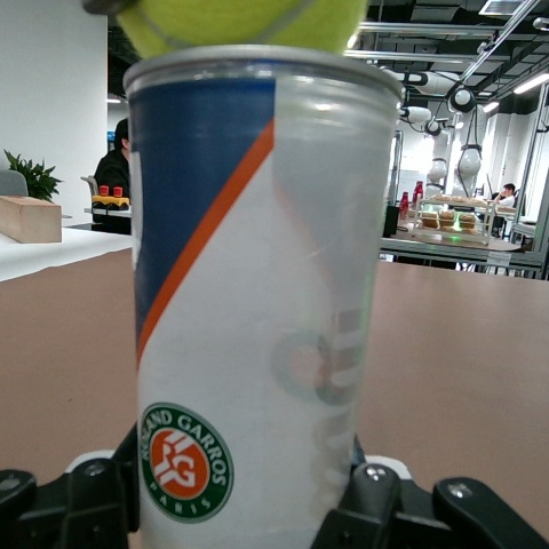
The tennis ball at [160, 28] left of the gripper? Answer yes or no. Yes.
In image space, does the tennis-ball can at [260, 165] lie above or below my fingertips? Above.
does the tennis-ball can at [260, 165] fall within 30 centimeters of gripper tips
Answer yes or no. Yes.
